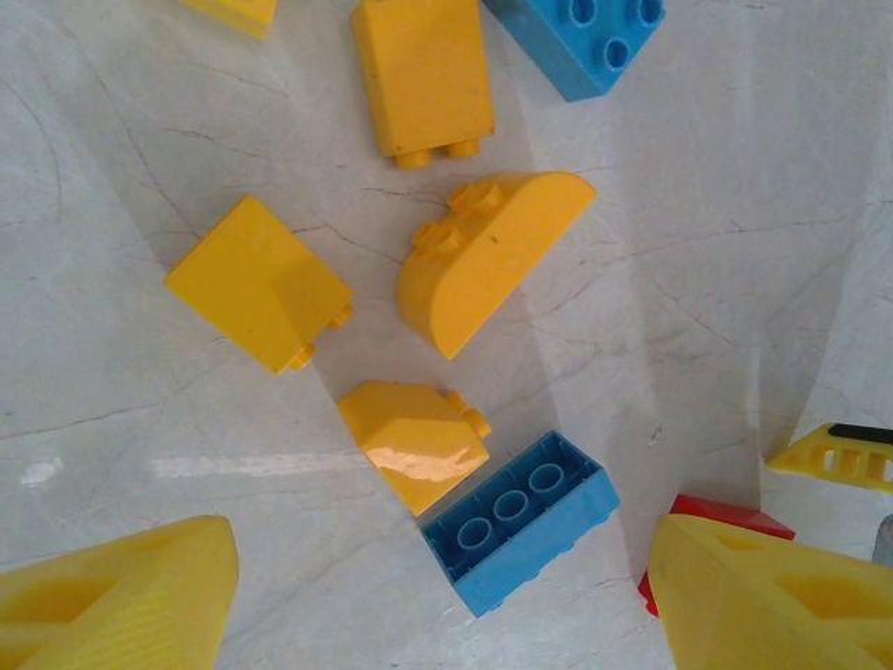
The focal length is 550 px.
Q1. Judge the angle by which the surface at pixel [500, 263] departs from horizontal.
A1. 0 degrees

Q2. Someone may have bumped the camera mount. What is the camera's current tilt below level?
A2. 63 degrees

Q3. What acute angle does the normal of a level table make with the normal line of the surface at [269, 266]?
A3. 1 degree

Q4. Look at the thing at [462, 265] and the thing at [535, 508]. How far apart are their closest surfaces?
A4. 68 millimeters

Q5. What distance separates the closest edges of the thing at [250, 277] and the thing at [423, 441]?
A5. 19 millimeters

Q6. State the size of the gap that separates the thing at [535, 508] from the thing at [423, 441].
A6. 31 millimeters

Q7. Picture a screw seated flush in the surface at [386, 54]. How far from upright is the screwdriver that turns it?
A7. 3 degrees

